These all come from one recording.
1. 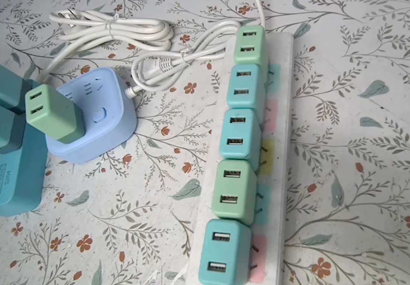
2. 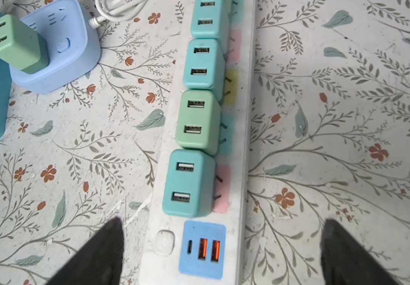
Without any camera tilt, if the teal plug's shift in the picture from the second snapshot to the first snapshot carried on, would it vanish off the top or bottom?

Bottom

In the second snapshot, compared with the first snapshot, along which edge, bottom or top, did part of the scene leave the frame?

Top

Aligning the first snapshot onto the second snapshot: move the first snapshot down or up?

Up

